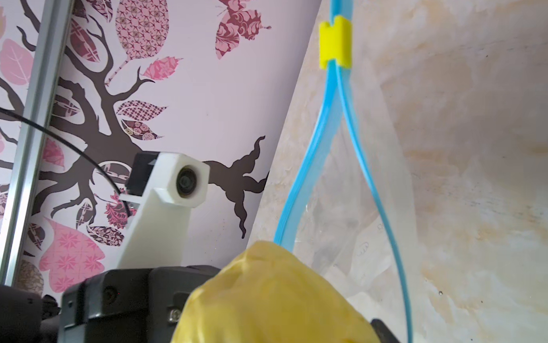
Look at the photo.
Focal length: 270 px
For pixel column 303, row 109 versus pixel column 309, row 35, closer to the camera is pixel column 303, row 109.
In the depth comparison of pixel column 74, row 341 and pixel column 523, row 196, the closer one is pixel column 74, row 341.
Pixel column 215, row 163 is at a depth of 0.642 m.
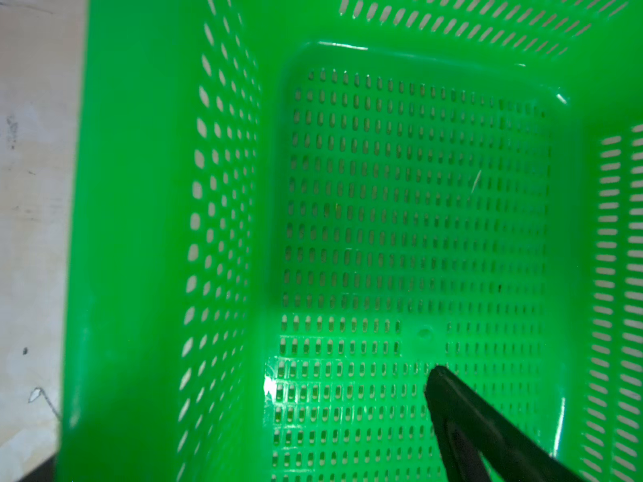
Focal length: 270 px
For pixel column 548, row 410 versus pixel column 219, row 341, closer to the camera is pixel column 219, row 341.
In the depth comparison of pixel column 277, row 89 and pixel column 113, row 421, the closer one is pixel column 113, row 421.
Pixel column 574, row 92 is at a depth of 0.172 m.
